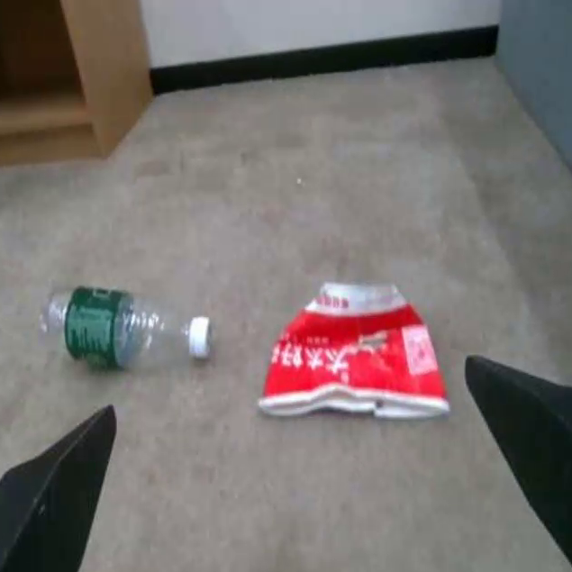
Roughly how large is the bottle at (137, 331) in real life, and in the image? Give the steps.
Actual size ≈ 17.1 cm
Opposite edges: (41, 321), (210, 340)
Size in pixels = sqrt((210 - 41)^2 + (340 - 321)^2) = 170 px
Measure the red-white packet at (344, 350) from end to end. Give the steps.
Actual size ≈ 14.7 cm
Opposite edges: (274, 348), (434, 353)
Size in pixels = sqrt((434 - 274)^2 + (353 - 348)^2) = 160 px
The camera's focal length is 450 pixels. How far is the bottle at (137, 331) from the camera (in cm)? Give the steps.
Distance from the camera = focal length * actual size / size in pixels = 450 * 17.1 / 170 = 45.3 cm
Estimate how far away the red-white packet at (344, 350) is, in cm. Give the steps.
Distance from the camera = focal length * actual size / size in pixels = 450 * 14.7 / 160 = 41.3 cm
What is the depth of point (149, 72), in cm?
110.3
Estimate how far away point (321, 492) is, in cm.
34.7
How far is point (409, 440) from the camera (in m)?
0.368
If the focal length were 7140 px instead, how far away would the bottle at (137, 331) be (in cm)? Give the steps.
Distance from the camera = focal length * actual size / size in pixels = 7140 * 17.1 / 170 = 718.2 cm
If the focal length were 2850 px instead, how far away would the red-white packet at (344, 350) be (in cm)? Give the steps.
Distance from the camera = focal length * actual size / size in pixels = 2850 * 14.7 / 160 = 261.8 cm
